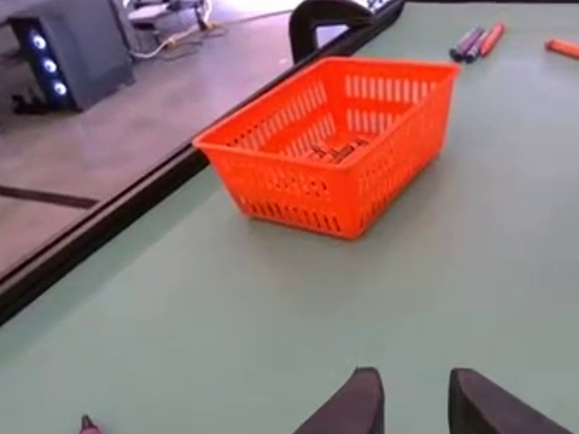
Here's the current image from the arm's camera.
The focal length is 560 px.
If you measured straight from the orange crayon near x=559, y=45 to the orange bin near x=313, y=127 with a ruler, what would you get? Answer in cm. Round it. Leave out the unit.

29

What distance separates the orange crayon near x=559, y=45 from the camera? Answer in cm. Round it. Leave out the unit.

56

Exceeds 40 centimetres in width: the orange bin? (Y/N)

N

